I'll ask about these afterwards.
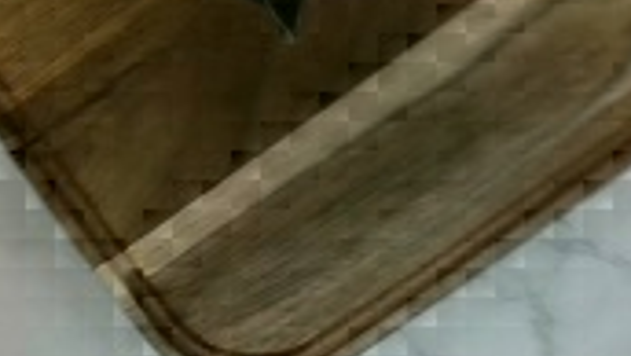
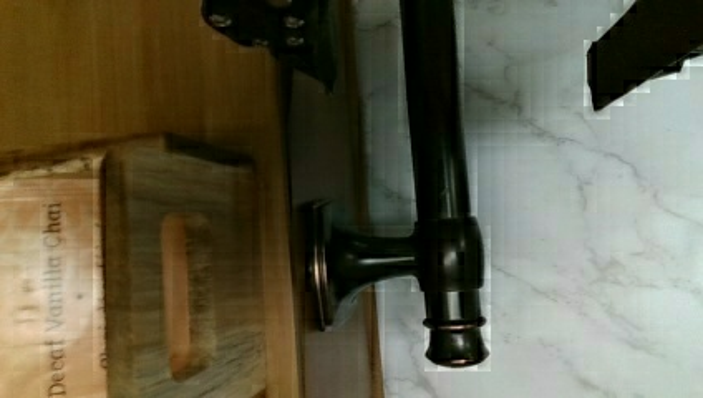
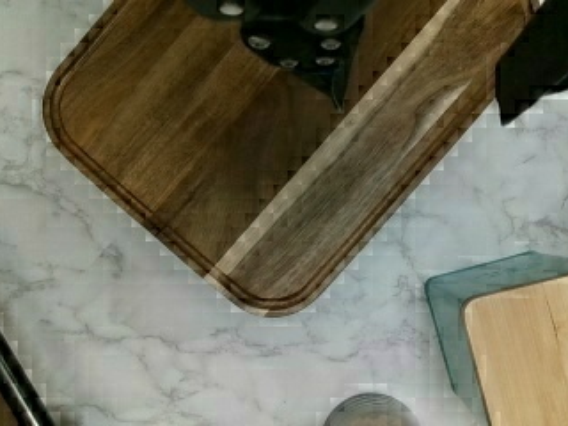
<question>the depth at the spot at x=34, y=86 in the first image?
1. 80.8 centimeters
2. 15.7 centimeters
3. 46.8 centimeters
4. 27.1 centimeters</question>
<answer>3. 46.8 centimeters</answer>
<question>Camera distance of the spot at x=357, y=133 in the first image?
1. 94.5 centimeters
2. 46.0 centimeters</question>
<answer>2. 46.0 centimeters</answer>
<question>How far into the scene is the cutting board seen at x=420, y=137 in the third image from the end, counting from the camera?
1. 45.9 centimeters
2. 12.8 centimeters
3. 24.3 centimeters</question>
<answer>1. 45.9 centimeters</answer>
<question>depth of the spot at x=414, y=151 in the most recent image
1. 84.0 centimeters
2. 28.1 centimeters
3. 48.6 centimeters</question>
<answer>3. 48.6 centimeters</answer>
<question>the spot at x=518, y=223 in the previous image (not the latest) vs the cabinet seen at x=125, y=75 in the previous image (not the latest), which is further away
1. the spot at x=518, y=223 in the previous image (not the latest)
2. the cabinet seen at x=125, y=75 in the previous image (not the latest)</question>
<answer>1. the spot at x=518, y=223 in the previous image (not the latest)</answer>
